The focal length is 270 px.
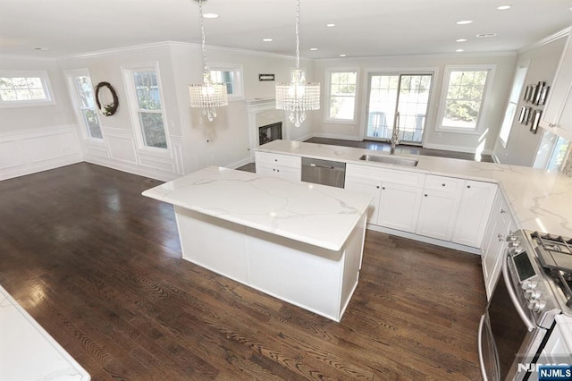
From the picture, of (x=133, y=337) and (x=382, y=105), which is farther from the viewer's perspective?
(x=382, y=105)

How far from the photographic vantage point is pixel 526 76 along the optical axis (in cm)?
482

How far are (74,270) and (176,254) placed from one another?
987 mm

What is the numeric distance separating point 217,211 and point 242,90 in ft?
13.7

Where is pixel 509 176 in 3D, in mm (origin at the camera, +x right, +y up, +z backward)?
(2194, 136, -2686)

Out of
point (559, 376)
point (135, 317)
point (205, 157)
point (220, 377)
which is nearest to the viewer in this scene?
point (559, 376)

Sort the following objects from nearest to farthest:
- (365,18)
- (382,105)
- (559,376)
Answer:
(559,376)
(365,18)
(382,105)

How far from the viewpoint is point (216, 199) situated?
87.6 inches

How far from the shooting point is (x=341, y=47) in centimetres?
526

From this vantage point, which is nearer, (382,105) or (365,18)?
(365,18)

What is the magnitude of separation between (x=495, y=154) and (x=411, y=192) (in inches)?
187

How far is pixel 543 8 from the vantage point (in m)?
2.43

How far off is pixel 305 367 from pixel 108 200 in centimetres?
407

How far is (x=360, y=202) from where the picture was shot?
2.17 metres

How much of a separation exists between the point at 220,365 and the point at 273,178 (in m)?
1.58

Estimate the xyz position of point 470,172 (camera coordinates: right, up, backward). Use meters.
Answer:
(1.90, 0.19, -2.82)

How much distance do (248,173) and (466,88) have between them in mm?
6353

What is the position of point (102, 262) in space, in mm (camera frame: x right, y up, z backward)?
(-1955, -766, -2918)

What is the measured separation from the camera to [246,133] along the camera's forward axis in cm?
589

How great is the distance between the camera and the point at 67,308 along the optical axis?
2.34 meters

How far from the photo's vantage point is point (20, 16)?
242cm

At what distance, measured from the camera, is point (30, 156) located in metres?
5.70

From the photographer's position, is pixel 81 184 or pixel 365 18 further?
pixel 81 184
